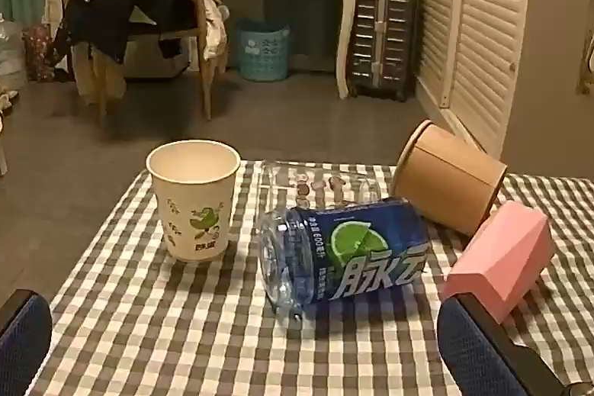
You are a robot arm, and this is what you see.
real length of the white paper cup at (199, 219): 9.7 cm.
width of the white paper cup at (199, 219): 5.6 cm.
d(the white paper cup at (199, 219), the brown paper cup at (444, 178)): 20.3 cm.
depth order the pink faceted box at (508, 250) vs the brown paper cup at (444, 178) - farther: The brown paper cup.
